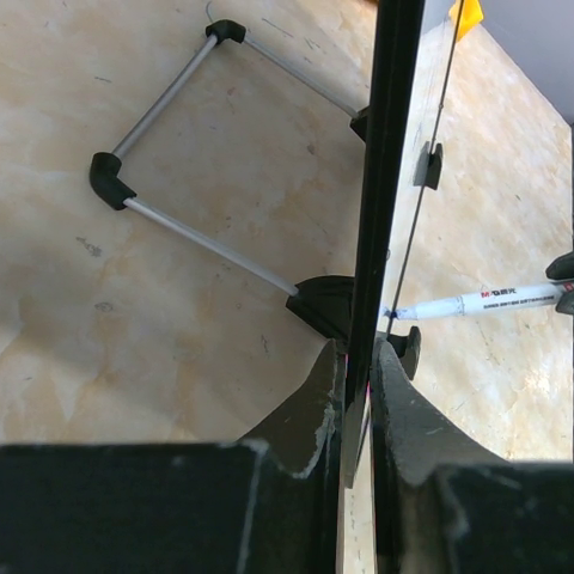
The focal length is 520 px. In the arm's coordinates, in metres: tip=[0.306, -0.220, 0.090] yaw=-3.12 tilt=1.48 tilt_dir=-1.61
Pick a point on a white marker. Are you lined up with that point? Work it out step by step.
White marker: pixel (531, 295)
Going straight down, the gripper lands at: (241, 431)
Error right in the picture ≈ 0.092 m
Error up in the picture ≈ 0.054 m
Picture right, in the arm's axes = (cos(yaw), sin(yaw)) = (cos(-3.12), sin(-3.12)) = (-1.000, -0.022)
Picture up, in the arm's axes = (-sin(yaw), cos(yaw)) = (0.022, -1.000)
Move = error right × picture right + error up × picture up = 0.092 × (-1.000, -0.022) + 0.054 × (0.022, -1.000) = (-0.091, -0.056) m
Target = tip + move = (0.306, -0.220) + (-0.091, -0.056) = (0.215, -0.276) m
Distance to move = √((-0.091)² + (-0.056)²) = 0.107 m
Lined up (within 0.02 m)? 0.107 ≥ 0.02, so no
